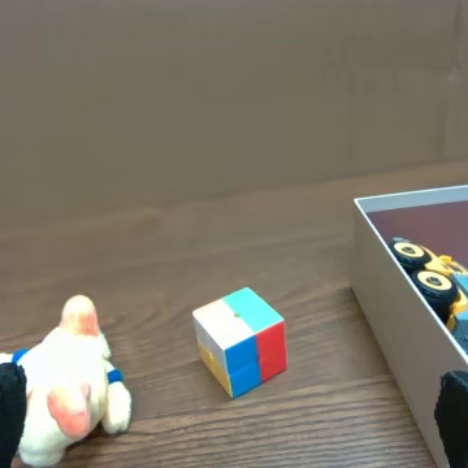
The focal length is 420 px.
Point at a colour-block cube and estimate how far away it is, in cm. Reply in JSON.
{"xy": [239, 325], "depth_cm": 29.1}
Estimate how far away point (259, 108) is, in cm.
56.5
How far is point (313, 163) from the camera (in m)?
0.61
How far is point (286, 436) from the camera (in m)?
0.27
